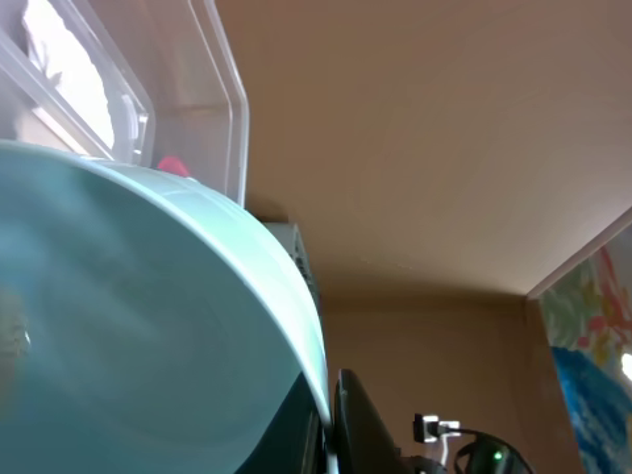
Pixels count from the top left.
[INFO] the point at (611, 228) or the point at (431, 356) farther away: point at (431, 356)
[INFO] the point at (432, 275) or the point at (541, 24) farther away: point at (432, 275)
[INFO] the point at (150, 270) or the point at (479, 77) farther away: point at (479, 77)
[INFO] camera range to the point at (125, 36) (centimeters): 34
